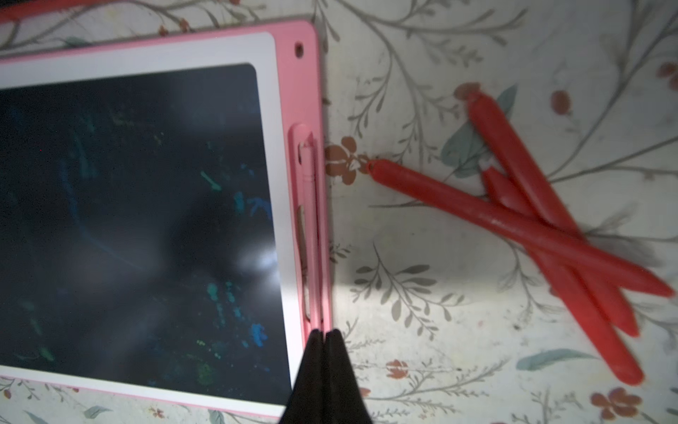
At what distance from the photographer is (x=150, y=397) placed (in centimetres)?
15.7

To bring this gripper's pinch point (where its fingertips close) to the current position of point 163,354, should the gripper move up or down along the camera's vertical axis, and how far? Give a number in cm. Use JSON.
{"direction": "down", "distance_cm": 3.2}

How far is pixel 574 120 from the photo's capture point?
82mm

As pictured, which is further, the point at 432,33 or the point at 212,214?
the point at 212,214

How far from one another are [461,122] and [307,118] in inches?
2.28

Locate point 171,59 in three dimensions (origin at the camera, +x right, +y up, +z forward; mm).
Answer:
(-63, 55, 95)

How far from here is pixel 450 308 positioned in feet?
0.36

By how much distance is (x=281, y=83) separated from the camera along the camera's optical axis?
0.09 m

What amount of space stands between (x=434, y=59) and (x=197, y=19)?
0.298 feet

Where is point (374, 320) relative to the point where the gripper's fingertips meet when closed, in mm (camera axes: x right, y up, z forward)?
(22, -1, 23)

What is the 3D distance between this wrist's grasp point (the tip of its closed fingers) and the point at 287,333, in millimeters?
37

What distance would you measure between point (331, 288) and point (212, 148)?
0.262ft

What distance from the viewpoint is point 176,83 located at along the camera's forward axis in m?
0.10

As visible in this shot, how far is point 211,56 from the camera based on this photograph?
0.301 ft

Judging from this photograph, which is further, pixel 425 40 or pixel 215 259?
pixel 215 259

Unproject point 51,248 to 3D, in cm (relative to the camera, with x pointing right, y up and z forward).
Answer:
(-15.6, -2.1, 13.3)

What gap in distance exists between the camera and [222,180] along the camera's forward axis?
0.10 m

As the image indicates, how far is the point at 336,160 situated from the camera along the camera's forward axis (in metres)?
0.10

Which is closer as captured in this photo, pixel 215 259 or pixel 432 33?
pixel 432 33

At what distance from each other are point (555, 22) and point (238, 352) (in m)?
0.19

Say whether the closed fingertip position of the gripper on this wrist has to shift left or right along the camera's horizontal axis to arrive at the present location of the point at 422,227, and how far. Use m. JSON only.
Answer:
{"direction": "right", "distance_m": 0.039}

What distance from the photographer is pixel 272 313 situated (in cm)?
12.1

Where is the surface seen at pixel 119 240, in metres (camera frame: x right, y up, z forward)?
(-0.109, -0.016, 0.124)

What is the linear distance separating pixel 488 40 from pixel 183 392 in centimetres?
22.8

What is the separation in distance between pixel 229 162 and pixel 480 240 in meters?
0.11
